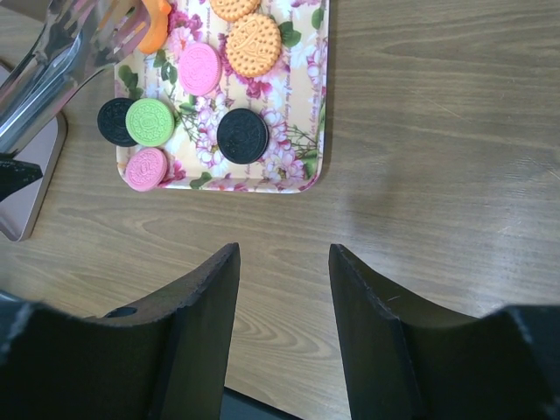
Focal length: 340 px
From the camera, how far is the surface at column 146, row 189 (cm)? 32.1 centimetres
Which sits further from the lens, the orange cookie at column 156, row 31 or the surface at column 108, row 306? The surface at column 108, row 306
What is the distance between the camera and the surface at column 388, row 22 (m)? 0.248 metres
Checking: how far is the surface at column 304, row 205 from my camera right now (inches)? 11.3 inches
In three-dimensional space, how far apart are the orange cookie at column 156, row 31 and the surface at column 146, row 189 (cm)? 14.3 centimetres
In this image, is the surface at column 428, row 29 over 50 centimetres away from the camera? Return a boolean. False
